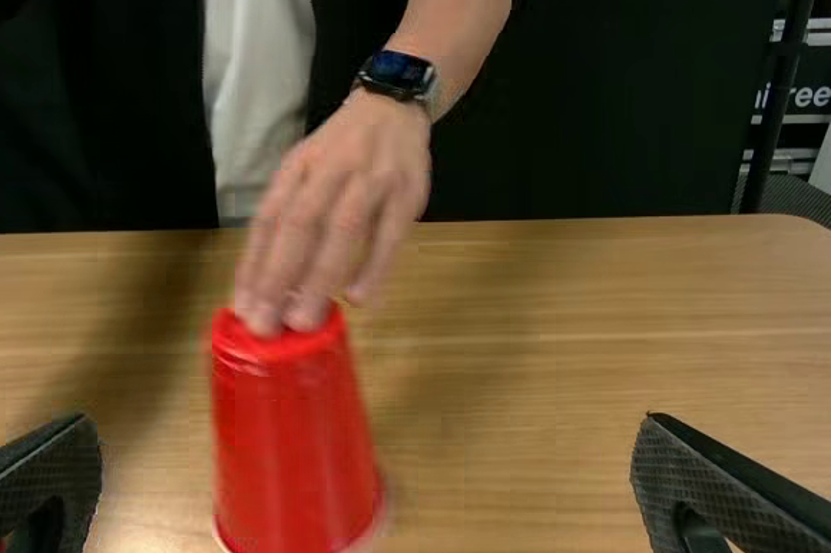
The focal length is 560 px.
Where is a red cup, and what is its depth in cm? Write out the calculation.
Location: (301, 496)
Endpoints: (215, 444), (369, 441)
Size in the image = sqrt((369 - 215)**2 + (444 - 441)**2) = 154 px
True size ~ 7.4 cm
Depth = focal length * true size / size in the image = 560 * 7.4 / 154 = 26.9 cm
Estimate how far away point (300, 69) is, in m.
0.608
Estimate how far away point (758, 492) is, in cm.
6.5
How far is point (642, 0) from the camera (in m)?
0.741
